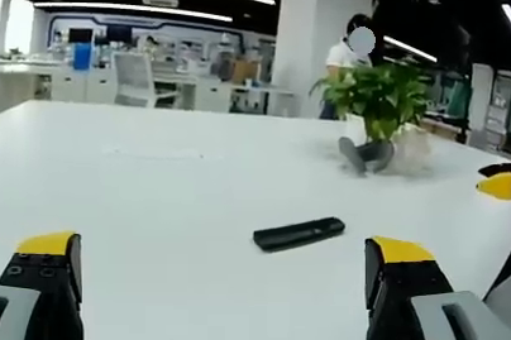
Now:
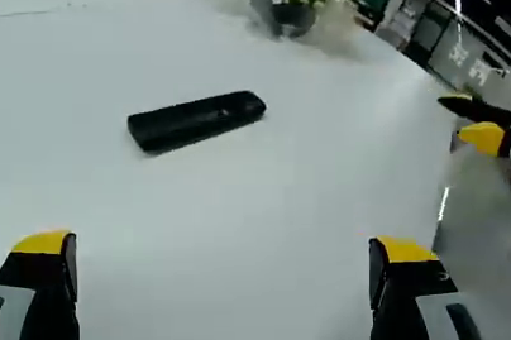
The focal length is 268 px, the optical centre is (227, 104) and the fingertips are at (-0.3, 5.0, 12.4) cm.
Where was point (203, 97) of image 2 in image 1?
[303, 222]
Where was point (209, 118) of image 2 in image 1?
[306, 233]
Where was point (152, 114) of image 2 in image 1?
[269, 230]
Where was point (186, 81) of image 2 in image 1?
[291, 212]
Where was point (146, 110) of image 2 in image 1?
[265, 228]
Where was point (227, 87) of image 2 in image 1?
[319, 215]
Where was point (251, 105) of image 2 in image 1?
[333, 225]
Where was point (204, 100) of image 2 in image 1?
[304, 223]
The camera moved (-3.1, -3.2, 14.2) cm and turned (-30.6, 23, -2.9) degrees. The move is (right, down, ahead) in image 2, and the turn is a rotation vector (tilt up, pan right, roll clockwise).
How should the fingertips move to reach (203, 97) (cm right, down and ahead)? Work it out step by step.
In image 1: (303, 222)
Lens distortion: too large to triangulate
Depth by eye: about 29.3 cm
Right of the camera = (x - centre x) * depth / focal length = (203 - 227) * 29.3 / 268 = -2.6 cm
Down from the camera = (y - centre y) * depth / focal length = (97 - 104) * 29.3 / 268 = -0.8 cm
From the fingertips = (right, down, depth) - fingertips = (-2.6, -0.8, 29.3) - (-0.3, 5.0, 12.4) = (-2.3, -5.8, 16.9) cm
If I closed now, would that point be between the fingertips? no
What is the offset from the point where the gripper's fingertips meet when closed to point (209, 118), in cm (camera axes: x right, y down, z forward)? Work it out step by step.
In image 1: (306, 233)
Lens distortion: too large to triangulate
Depth by eye: about 24.8 cm
Right of the camera = (x - centre x) * depth / focal length = (209 - 227) * 24.8 / 268 = -1.7 cm
Down from the camera = (y - centre y) * depth / focal length = (118 - 104) * 24.8 / 268 = 1.3 cm
From the fingertips = (right, down, depth) - fingertips = (-1.7, 1.3, 24.8) - (-0.3, 5.0, 12.4) = (-1.4, -3.7, 12.4) cm
If I closed now, would that point be between the fingertips? no
